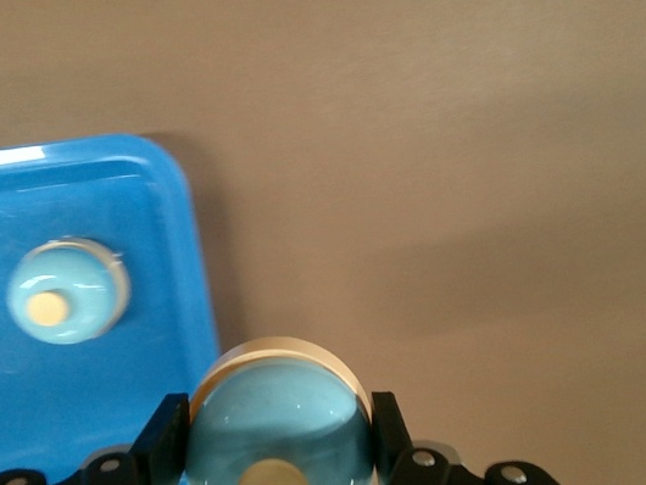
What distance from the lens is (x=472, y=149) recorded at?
30.5 centimetres

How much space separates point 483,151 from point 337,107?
9.9 cm

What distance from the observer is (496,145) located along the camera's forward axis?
1.006 feet

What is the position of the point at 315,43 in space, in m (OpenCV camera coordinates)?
(-0.005, -0.120, 0.281)

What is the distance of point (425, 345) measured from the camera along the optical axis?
0.33m

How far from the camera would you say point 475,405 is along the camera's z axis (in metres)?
0.34

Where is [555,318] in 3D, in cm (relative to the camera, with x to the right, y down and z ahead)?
(16.4, 5.4, 33.6)

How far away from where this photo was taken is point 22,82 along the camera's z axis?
26.7 centimetres

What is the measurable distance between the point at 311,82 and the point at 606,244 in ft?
0.75

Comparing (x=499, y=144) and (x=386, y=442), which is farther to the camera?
(x=499, y=144)

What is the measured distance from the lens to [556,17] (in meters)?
0.29

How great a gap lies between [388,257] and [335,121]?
0.09 m

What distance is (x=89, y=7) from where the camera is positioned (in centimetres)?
26.4

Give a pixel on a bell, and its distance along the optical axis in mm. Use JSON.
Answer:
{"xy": [280, 439], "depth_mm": 125}

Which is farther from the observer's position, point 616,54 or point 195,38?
point 616,54

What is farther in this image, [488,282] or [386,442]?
[488,282]

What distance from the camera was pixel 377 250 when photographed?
31.2 cm

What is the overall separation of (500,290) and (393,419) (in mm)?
219
